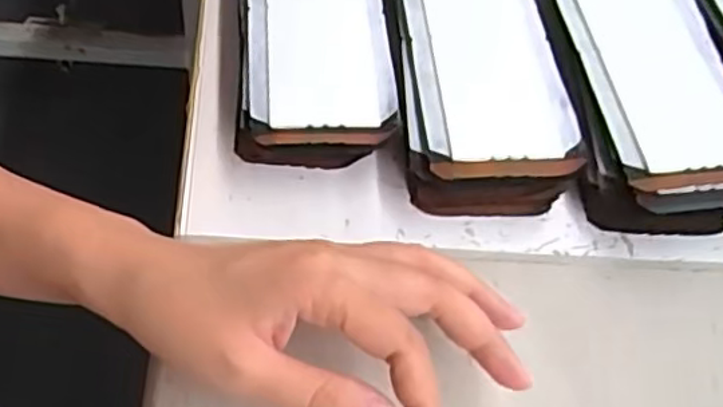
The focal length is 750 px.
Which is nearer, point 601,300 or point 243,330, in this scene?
point 243,330

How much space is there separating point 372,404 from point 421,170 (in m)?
0.125

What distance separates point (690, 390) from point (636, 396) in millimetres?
25

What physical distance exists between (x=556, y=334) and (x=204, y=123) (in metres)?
0.199

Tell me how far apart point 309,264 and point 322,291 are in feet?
0.037

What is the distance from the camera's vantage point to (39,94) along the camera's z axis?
3.715ft

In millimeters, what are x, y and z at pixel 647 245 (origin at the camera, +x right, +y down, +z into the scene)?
(136, 21, 386)

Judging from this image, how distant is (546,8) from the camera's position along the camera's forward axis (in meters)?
0.443

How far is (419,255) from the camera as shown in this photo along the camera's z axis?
0.319 m

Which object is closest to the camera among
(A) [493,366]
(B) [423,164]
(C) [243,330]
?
(C) [243,330]

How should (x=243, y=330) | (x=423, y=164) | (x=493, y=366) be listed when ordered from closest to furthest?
(x=243, y=330), (x=493, y=366), (x=423, y=164)

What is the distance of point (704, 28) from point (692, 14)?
0.41 inches

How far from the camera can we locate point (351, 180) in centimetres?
37.9

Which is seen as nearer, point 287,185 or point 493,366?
point 493,366

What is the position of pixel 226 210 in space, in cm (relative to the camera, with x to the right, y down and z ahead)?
(-6.6, 0.4, 35.8)

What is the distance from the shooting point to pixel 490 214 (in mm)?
380

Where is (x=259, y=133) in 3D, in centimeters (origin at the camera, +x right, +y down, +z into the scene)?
(-5.0, -3.3, 35.3)

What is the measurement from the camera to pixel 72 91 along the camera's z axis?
3.727 ft

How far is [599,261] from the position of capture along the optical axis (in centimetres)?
37.5

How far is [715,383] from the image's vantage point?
13.83 inches

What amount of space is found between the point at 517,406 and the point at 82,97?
98.5cm

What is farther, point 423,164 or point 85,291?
point 423,164

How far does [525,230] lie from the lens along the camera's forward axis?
0.380 metres
